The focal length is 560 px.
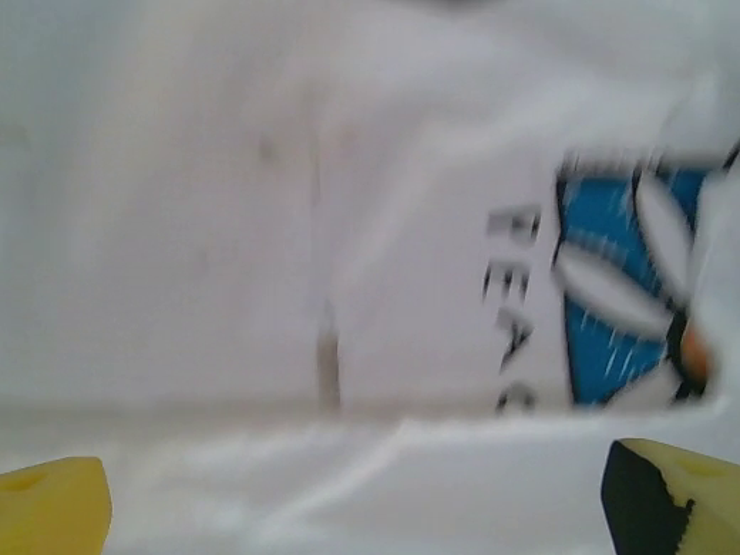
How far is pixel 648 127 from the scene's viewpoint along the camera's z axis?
32.8cm

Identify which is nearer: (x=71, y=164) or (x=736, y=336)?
(x=71, y=164)

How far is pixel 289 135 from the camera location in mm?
257

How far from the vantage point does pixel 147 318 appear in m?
0.234

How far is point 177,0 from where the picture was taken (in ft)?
0.795

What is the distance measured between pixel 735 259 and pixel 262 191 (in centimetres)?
28.8

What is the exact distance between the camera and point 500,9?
29.8 centimetres

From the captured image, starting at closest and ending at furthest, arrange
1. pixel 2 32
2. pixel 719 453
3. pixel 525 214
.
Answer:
pixel 2 32 → pixel 525 214 → pixel 719 453

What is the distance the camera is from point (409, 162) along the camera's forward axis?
0.277 meters

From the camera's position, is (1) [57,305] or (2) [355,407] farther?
(2) [355,407]

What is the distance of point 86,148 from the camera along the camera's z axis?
8.98 inches

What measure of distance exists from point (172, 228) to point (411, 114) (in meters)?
0.128

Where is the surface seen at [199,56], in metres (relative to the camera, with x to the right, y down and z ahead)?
(-0.076, -0.099, 0.245)

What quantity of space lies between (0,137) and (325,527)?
217 millimetres

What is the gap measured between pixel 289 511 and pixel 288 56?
20.9 cm

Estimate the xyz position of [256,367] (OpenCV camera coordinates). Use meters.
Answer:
(-0.051, 0.040, 0.249)

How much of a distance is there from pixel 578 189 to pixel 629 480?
247 millimetres

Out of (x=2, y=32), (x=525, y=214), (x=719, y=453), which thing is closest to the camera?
(x=2, y=32)

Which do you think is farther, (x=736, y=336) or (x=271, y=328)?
(x=736, y=336)

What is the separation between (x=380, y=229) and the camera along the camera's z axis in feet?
0.887

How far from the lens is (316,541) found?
255mm

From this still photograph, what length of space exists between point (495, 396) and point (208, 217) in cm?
16.7

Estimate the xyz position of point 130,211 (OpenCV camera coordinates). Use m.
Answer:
(-0.102, -0.028, 0.233)
